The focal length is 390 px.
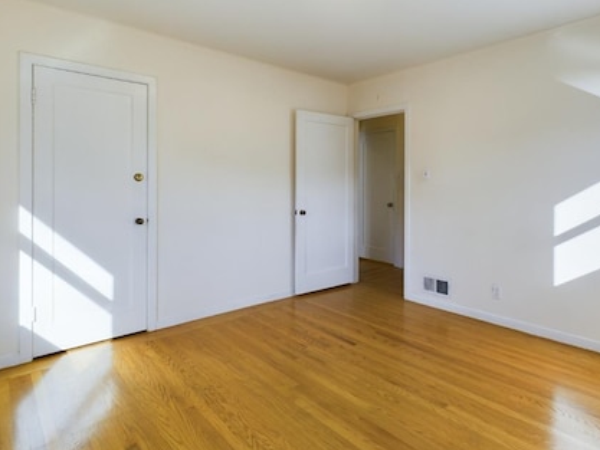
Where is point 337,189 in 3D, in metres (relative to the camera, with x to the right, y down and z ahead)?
(0.48, -0.45, 4.65)

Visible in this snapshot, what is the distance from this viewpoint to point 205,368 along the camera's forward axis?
9.44 feet

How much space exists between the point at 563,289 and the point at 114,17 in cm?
411

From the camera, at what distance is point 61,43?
2.98m

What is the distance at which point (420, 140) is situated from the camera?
386 cm

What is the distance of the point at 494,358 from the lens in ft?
9.05

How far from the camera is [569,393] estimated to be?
2265mm

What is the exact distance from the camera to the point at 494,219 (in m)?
3.30

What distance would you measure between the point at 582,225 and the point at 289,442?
2509mm

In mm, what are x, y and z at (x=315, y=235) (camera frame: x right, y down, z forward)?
(217, 92, 4548)

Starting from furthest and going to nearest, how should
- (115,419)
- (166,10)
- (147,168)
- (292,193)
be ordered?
(292,193)
(147,168)
(166,10)
(115,419)

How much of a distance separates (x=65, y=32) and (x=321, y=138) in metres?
2.50

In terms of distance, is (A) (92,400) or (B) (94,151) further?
(B) (94,151)

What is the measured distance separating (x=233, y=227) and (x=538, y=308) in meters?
2.86

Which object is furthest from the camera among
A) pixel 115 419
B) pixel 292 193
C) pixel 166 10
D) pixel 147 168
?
pixel 292 193

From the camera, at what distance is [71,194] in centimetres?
313

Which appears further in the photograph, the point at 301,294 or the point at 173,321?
the point at 301,294

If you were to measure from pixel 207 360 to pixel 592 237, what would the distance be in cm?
296

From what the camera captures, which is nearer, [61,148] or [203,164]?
[61,148]

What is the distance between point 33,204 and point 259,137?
1934 millimetres

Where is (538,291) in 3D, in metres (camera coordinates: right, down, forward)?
(1.99, 0.54, 3.04)

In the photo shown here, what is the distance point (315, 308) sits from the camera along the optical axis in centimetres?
404

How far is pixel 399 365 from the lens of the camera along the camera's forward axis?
274 centimetres
